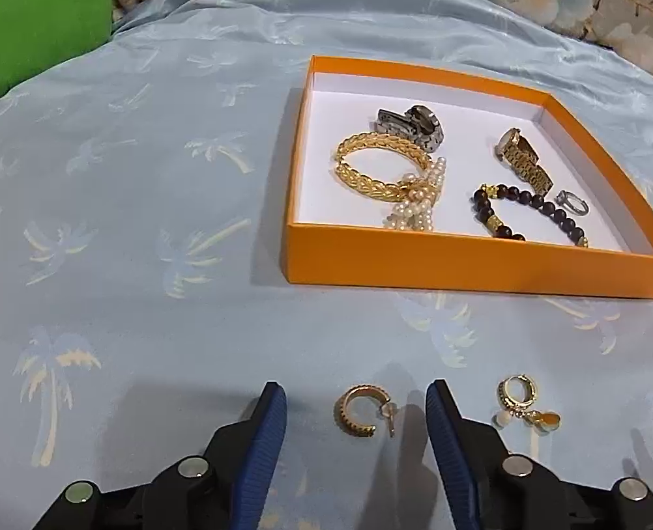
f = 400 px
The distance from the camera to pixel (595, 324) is 15.6 cm.
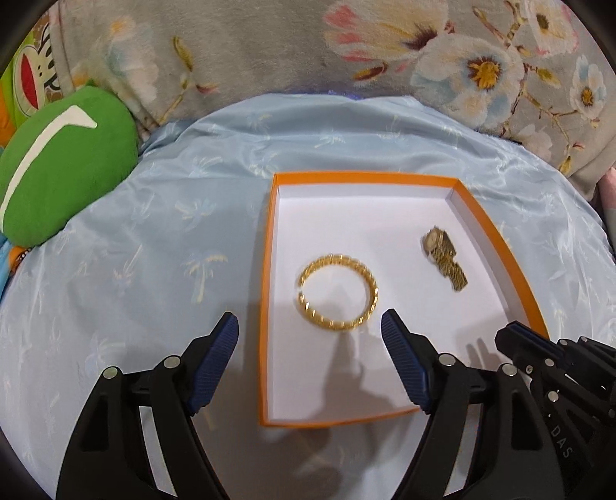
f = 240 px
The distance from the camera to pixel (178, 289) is 16.7 cm.
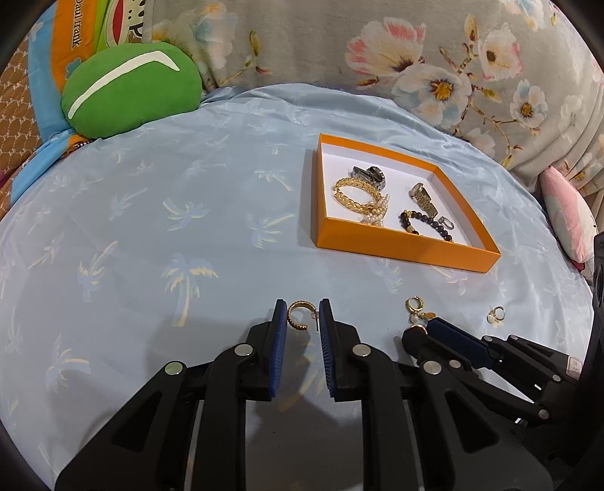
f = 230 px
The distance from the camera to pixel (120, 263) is 14.0 cm.
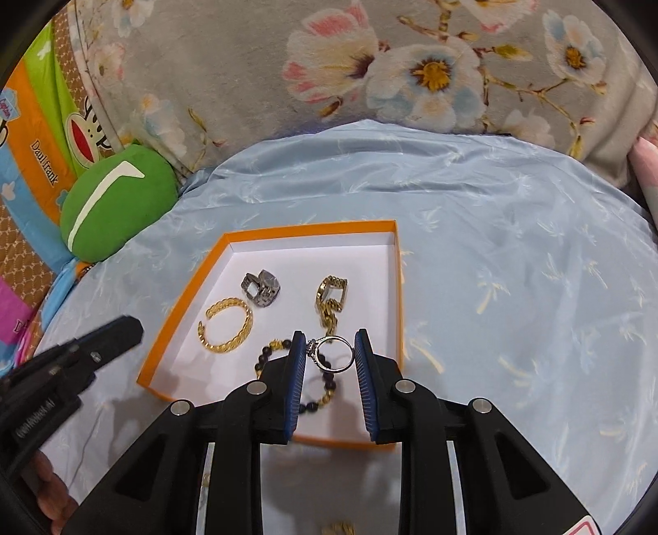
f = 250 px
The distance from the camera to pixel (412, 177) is 33.3 cm.
